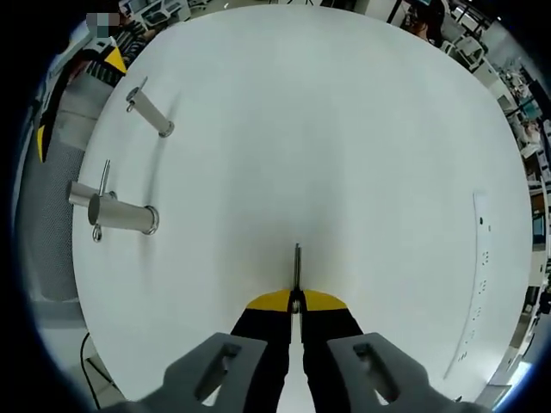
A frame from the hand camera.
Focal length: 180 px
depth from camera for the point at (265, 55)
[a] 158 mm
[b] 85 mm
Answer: a
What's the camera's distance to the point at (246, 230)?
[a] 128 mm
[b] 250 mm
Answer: a
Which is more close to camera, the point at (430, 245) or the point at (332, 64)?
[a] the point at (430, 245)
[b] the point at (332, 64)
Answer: a
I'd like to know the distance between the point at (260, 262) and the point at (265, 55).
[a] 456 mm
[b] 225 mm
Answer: b
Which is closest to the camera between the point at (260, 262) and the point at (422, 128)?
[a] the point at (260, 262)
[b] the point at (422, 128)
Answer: a
